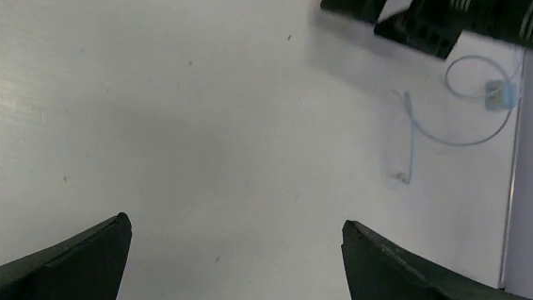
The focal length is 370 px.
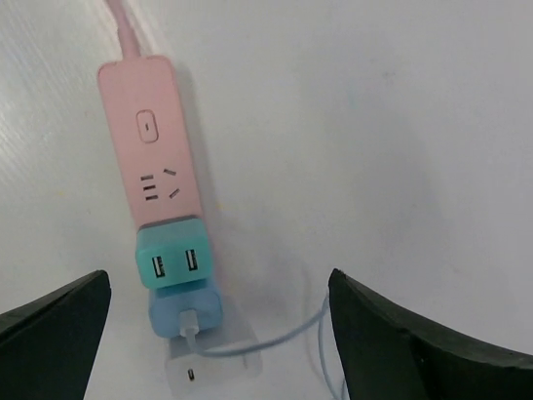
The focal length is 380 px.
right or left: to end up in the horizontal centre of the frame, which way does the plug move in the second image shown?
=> right
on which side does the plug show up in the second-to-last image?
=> right
